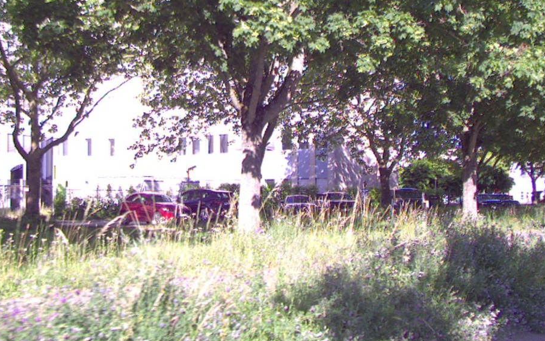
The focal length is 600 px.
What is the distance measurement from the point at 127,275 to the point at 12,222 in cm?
1285

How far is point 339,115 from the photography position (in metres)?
41.3

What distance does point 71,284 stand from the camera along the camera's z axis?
7.77 m

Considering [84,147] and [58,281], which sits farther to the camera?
[84,147]

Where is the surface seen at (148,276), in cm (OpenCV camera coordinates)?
(-183, 150, 859)

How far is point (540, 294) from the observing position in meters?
7.64

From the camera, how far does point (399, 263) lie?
255 inches

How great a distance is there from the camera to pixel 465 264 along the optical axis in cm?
707

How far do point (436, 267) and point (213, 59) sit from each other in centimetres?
695

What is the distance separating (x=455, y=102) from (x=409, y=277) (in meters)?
15.6

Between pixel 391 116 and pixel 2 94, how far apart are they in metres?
13.9

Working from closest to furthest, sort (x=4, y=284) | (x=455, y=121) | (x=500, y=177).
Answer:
1. (x=4, y=284)
2. (x=455, y=121)
3. (x=500, y=177)

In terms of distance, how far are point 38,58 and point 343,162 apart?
110 ft

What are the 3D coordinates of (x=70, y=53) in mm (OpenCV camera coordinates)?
(-4589, -2535, 13144)

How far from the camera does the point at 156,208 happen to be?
1013 inches

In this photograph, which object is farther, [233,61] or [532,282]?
[233,61]

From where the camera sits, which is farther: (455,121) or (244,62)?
(455,121)

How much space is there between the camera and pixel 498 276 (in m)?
7.73

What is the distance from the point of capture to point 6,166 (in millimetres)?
56160

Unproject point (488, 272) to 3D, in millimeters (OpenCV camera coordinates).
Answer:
(2401, 1103, 7007)

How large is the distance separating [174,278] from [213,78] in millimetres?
12546

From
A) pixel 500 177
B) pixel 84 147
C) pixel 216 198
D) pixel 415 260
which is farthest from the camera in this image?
pixel 500 177

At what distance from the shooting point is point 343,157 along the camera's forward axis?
53884 millimetres
